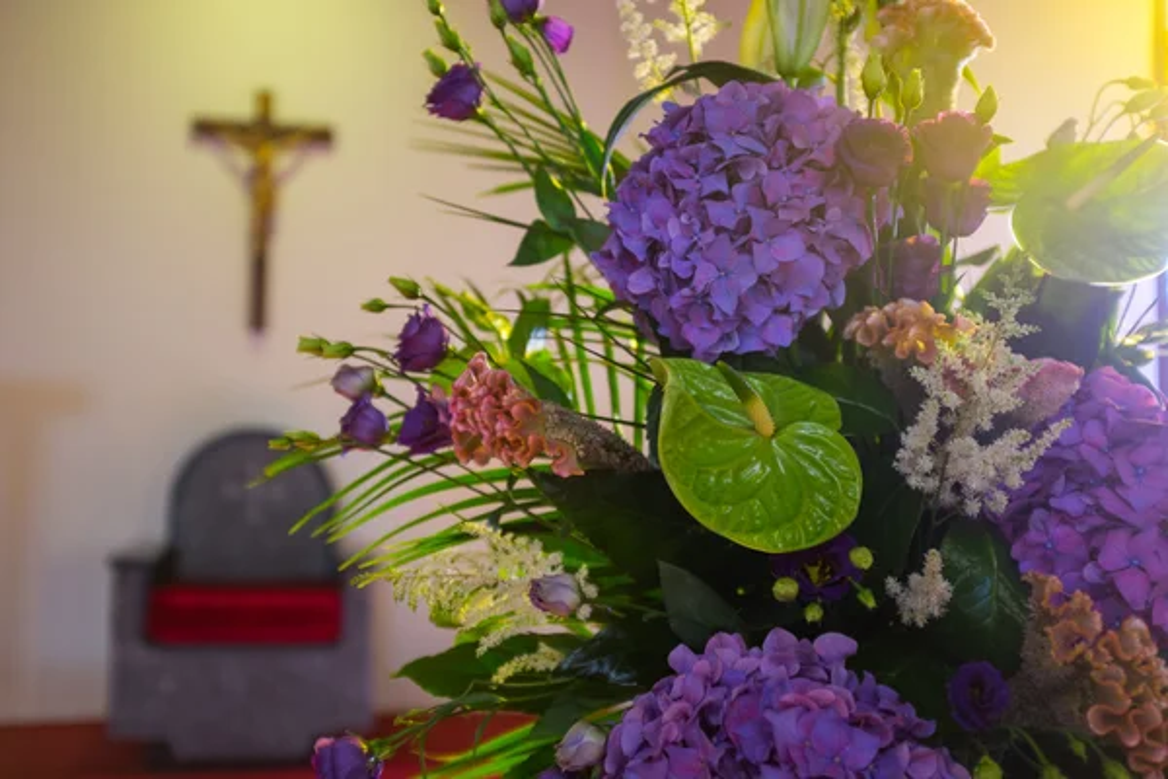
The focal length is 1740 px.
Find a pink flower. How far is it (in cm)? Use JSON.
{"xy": [503, 421], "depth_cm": 105.0}
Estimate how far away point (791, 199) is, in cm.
109.3
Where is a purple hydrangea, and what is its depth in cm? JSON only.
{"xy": [738, 221], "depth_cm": 110.0}
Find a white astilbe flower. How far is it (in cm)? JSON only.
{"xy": [972, 417], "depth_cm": 101.3}
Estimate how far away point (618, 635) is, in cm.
115.4
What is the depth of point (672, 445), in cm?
101.5
